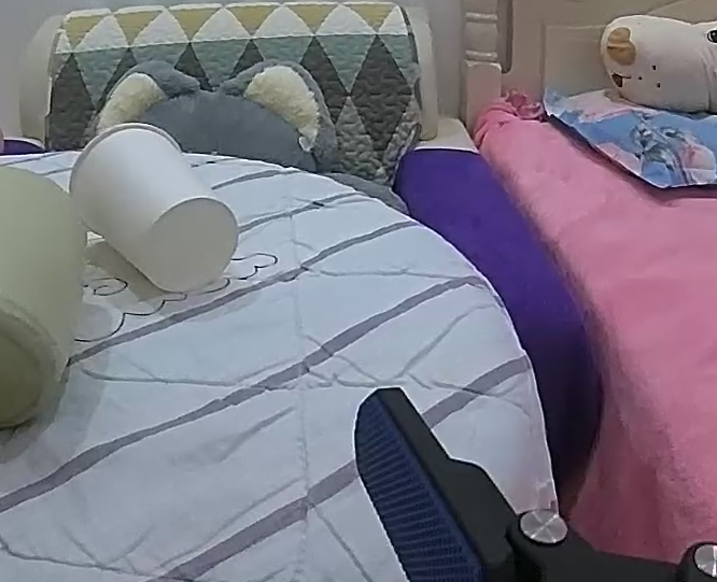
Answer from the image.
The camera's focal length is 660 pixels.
- distance from camera to the round quilted counter near x=216, y=510 (cm): 19.8
- closest between the white paper cup near x=150, y=203 and the spot at pixel x=572, y=463: white paper cup near x=150, y=203
- the spot at pixel x=585, y=18 z distance from camera (cm): 119.9
- the white paper cup near x=150, y=203 to the spot at pixel x=572, y=463 straight line (cm): 52.5
- distance from the spot at pixel x=366, y=325 to the spot at pixel x=204, y=82 (cm): 88.8
- the spot at pixel x=366, y=325 depth (from camera) (cm): 30.4
- measured distance the spot at pixel x=521, y=56 to the round quilted counter near x=216, y=510 (cm): 121.7
- the spot at pixel x=688, y=198 / the spot at pixel x=585, y=18 distance (cm): 50.2
